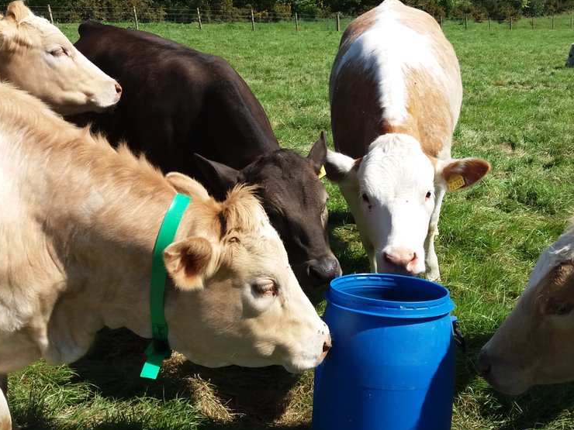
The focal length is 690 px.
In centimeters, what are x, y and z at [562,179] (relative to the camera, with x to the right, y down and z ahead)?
(322, -42, 775)

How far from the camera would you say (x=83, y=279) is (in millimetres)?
3060

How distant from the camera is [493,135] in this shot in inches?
386

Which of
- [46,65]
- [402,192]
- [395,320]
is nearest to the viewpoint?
[395,320]

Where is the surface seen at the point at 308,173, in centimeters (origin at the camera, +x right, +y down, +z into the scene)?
(14, -28, 453)

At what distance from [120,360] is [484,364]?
243 centimetres

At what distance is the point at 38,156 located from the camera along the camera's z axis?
3133 millimetres

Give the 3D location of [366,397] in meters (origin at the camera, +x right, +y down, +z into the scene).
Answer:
(0.34, 0.78, 2.90)

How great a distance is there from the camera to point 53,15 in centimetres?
3727

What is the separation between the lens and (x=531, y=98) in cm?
1310

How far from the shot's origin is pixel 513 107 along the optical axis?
12.1 metres

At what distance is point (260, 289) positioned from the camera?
2.95 m

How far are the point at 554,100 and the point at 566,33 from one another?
2870cm

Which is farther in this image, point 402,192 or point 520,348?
point 402,192

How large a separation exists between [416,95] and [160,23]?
3132cm

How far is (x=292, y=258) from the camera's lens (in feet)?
13.8

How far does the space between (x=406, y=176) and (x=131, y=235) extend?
2.18 m

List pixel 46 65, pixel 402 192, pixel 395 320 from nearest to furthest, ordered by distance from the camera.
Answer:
pixel 395 320 → pixel 402 192 → pixel 46 65

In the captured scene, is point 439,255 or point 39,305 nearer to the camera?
point 39,305

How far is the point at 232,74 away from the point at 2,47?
177cm

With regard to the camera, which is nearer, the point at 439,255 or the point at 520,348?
the point at 520,348

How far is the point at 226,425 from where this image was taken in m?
3.66

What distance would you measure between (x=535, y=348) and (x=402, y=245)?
138 cm
